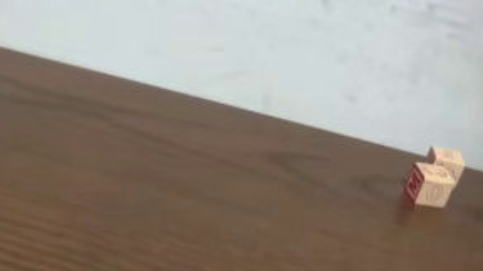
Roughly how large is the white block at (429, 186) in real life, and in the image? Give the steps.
Real size ≈ 3.8 cm
Edges: (422, 204), (438, 166)
Apparent size = √((438 - 422)² + (204 - 166)²) = 41 px
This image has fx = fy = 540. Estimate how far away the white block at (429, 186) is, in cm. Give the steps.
Distance = focal length × real size / apparent size = 540 × 3.8 / 41 = 50.0 cm
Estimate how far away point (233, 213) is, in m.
0.44
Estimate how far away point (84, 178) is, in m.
0.45
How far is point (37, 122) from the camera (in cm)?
50.9
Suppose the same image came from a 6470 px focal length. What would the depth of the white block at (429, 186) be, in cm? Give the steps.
Distance = focal length × real size / apparent size = 6470 × 3.8 / 41 = 599.7 cm
